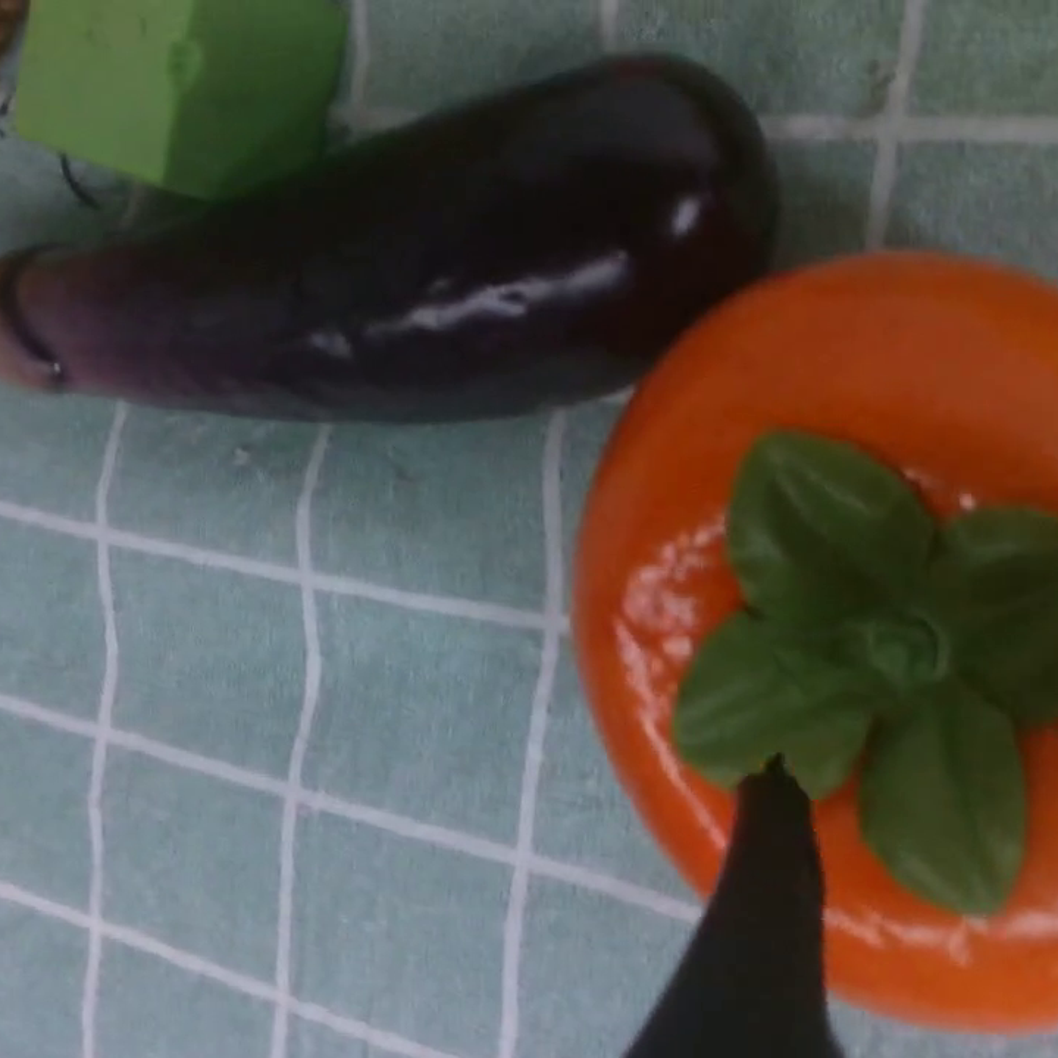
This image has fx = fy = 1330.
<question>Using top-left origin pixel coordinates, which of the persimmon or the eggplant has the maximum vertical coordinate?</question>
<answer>The persimmon</answer>
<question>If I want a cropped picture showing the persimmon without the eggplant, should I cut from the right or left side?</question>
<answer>Left</answer>
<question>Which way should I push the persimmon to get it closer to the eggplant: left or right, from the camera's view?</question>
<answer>Left</answer>
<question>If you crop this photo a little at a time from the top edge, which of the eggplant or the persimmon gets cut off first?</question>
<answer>The eggplant</answer>
